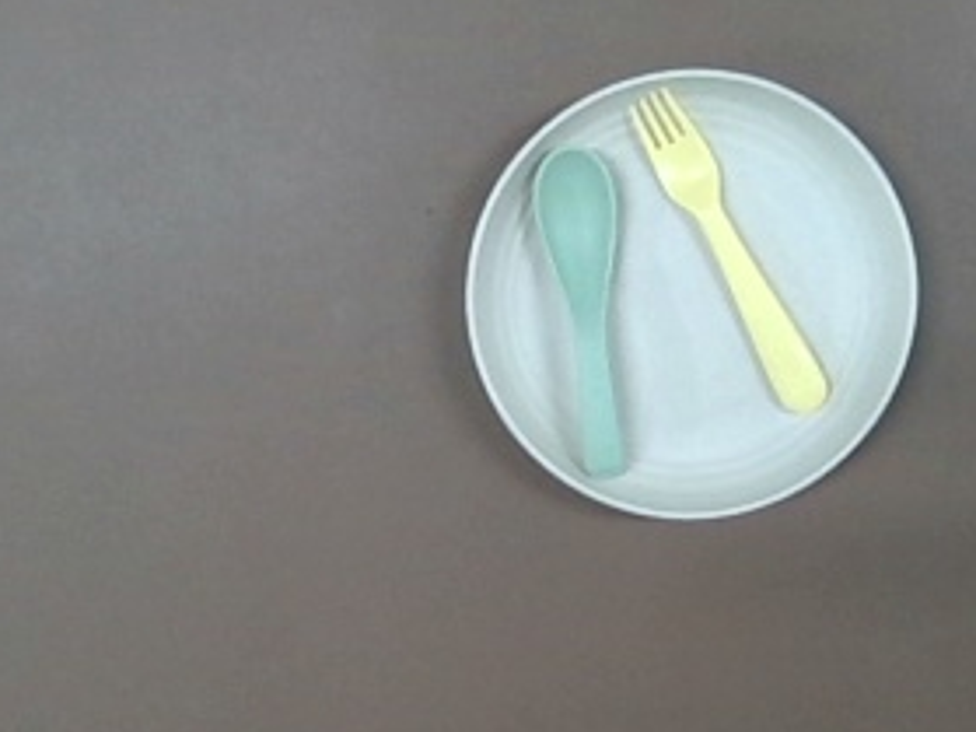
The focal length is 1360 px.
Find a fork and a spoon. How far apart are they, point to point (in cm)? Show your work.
Fork: pixel (676, 148), depth ≈ 61.2 cm
Spoon: pixel (575, 194), depth ≈ 60.8 cm
Gap across the image ≈ 5.1 cm
Depth gap = 61.2 - 60.8 = 0.4 cm
Distance = sqrt(gap across the image^2 + depth gap^2) = sqrt(5.1^2 + 0.4^2) = 5.1 cm
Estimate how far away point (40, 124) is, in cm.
62.9
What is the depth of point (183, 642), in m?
0.66
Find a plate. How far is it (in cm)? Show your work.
Location: (715, 453)
Edges: (467, 294), (914, 294)
Size in pixels = 914 - 467 = 447 px
Actual size ≈ 20.2 cm
Distance = focal length * actual size / size in pixels = 1360 * 20.2 / 447 = 61.5 cm
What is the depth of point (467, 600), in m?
0.65
